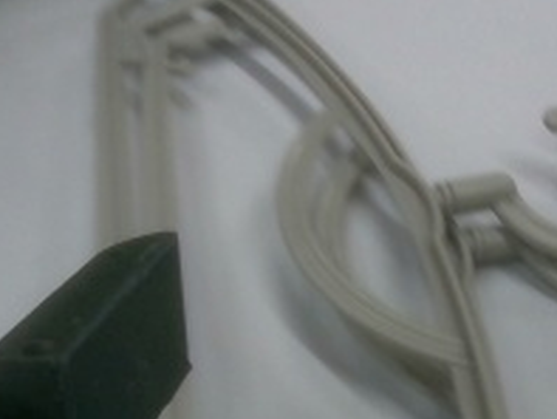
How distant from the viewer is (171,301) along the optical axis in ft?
0.313

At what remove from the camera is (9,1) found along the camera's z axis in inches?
13.60

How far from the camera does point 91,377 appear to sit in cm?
7.3

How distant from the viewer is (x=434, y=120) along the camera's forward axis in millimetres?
266

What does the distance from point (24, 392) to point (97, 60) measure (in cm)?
26.1

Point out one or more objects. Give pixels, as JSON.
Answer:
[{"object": "hangers", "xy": [380, 210]}]

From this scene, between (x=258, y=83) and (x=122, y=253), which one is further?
(x=258, y=83)

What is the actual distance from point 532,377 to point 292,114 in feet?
0.491

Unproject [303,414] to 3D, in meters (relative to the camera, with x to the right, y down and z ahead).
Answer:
(0.008, 0.060, 0.180)

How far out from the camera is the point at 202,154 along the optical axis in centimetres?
25.9

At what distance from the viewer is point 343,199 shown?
0.228m

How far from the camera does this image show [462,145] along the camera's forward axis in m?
0.254

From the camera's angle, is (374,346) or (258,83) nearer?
(374,346)

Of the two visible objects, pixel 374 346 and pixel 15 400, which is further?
pixel 374 346

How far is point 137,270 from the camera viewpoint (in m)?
0.088

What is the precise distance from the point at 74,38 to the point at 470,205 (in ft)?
0.716

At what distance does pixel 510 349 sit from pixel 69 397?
156mm

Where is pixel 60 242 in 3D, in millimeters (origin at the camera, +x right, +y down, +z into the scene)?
(-77, 12, 231)
